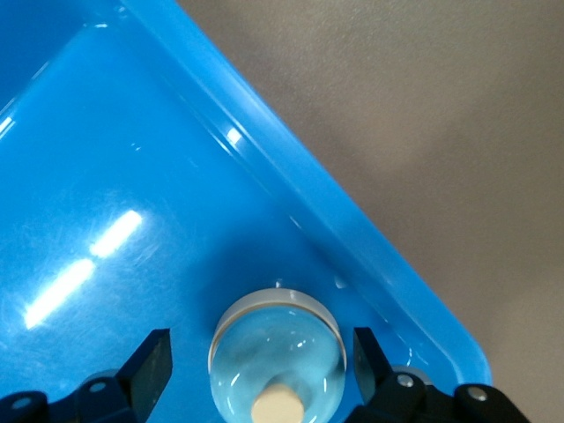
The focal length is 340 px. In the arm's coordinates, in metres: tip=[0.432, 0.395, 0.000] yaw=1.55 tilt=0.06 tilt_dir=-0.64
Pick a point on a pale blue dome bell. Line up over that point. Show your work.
Pale blue dome bell: at (275, 352)
Where the gripper would land: (261, 337)
Error right in the picture ~ 0.008 m
Error up in the picture ~ 0.009 m, after correcting for the viewing angle (in raw pixels, the point is below the landing spot)
Picture right, in the arm's axes = (cos(yaw), sin(yaw)) = (cos(1.55), sin(1.55)) = (0.021, 1.000)
Picture up, in the arm's axes = (-sin(yaw), cos(yaw)) = (-1.000, 0.021)
Move = error right * picture right + error up * picture up = 0.008 * (0.021, 1.000) + 0.009 * (-1.000, 0.021) = (-0.009, 0.008) m
Goal = tip + move = (0.432, 0.395) + (-0.009, 0.008) = (0.423, 0.403) m
Length of the move = sqrt((-0.009)**2 + 0.008**2) = 0.012 m
Lined up to begin with (within 0.02 m)? 0.012 < 0.02, so yes
